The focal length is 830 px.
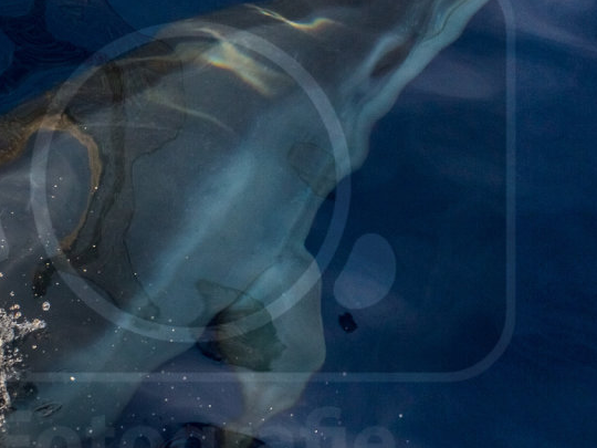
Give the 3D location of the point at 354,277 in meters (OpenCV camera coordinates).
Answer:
(0.26, 0.26, 4.10)

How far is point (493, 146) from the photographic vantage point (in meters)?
4.45

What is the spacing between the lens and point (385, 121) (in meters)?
4.45

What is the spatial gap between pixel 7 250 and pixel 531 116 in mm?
2758

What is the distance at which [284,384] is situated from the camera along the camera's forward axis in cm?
371

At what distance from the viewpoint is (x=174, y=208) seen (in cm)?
389

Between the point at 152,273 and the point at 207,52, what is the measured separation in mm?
1240

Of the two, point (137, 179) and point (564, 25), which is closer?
point (137, 179)

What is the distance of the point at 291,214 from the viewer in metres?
4.14

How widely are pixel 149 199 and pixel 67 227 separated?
1.33 feet

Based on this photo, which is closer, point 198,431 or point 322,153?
point 198,431

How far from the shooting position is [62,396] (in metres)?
3.48

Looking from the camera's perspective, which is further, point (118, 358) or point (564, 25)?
point (564, 25)

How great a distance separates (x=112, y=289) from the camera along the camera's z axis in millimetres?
3709

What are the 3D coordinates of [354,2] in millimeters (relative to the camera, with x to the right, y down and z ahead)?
(289, -1181, 4555)

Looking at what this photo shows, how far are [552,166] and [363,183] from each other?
0.96 meters

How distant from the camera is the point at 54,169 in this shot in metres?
3.89

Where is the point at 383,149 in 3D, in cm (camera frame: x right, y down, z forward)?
(43, -38, 439)

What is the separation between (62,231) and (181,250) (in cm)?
56

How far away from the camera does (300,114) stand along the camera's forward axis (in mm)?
4269

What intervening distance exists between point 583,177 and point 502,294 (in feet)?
2.59
